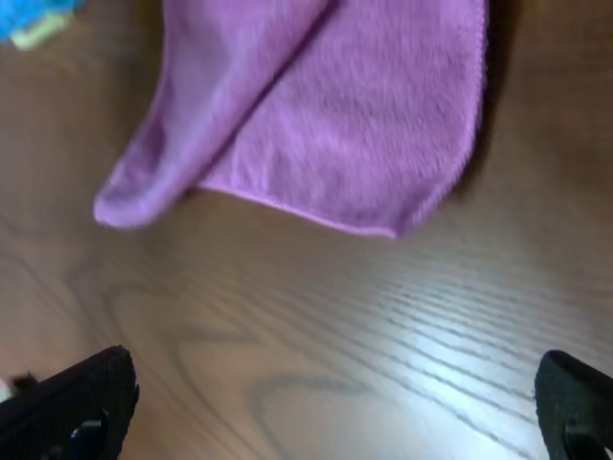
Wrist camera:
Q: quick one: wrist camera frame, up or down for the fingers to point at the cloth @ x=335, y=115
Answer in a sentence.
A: Shift up.
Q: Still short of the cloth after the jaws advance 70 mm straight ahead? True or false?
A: true
